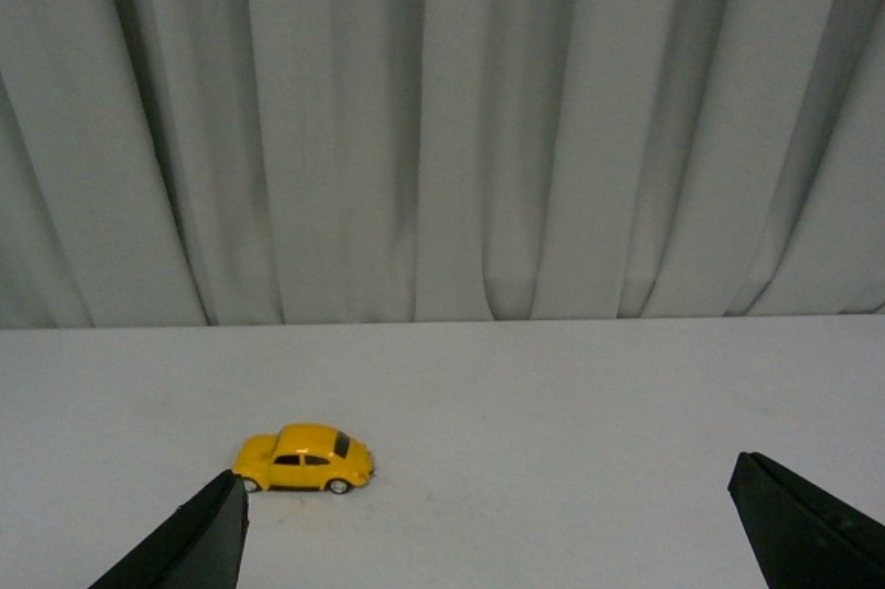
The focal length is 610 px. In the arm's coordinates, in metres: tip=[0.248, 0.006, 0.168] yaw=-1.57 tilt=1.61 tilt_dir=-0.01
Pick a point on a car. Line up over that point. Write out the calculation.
Car: at (311, 454)
Spot straight below the gripper: below the image
Offset right in the image ≈ -0.082 m
Offset up in the image ≈ 0.250 m
Image right, in the arm's axes = (cos(yaw), sin(yaw)) = (cos(-1.57), sin(-1.57)) = (0.001, -1.000)
Image up, in the arm's axes = (-sin(yaw), cos(yaw)) = (1.000, 0.001)
Move = offset right × image right + offset up × image up = -0.082 × (0.001, -1.000) + 0.250 × (1.000, 0.001) = (0.250, 0.082) m
Goal = tip + move = (0.248, 0.006) + (0.250, 0.082) = (0.498, 0.088) m
Distance to move = √(0.250² + 0.082²) = 0.263 m
Lined up to begin with (within 0.02 m)? 0.263 ≥ 0.02, so no
